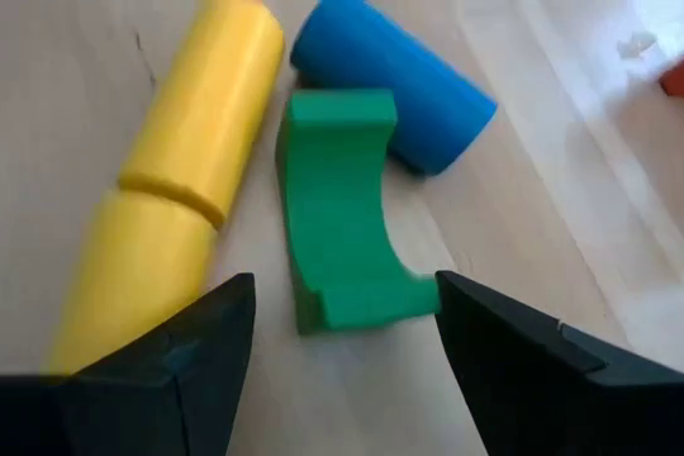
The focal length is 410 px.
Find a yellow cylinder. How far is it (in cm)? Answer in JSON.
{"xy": [164, 210], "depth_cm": 9.3}
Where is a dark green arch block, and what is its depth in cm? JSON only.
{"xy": [357, 291], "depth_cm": 9.4}
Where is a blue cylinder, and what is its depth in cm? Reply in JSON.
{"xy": [355, 51], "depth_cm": 12.0}
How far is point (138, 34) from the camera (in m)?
0.140
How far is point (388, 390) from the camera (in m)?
0.116
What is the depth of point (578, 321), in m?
0.133
